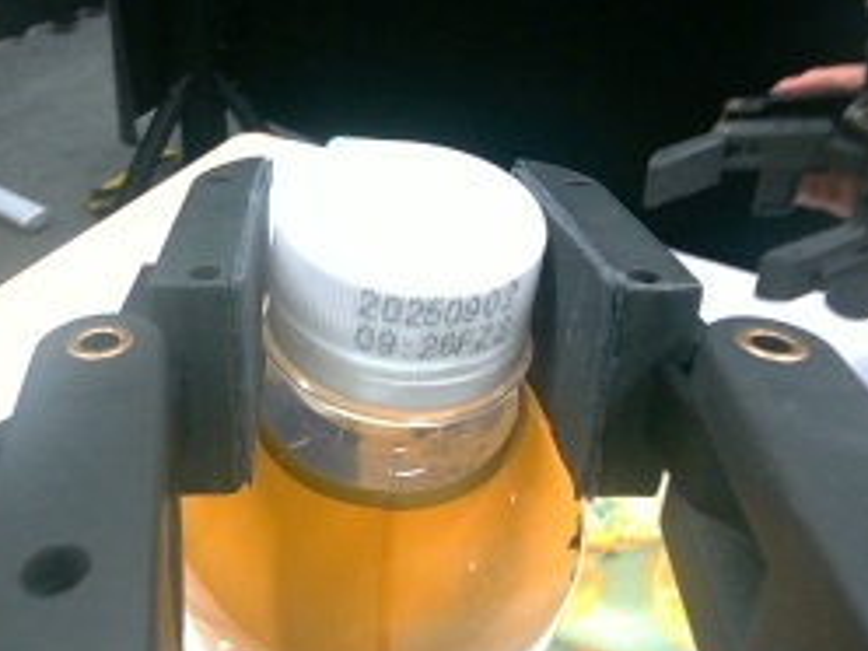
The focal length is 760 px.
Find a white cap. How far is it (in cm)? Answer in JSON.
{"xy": [407, 225], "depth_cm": 9.1}
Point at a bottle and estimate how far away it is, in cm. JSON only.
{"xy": [386, 554], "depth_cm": 9.4}
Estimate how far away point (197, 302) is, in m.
0.078
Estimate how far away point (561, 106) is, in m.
1.221
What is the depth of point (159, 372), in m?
0.069
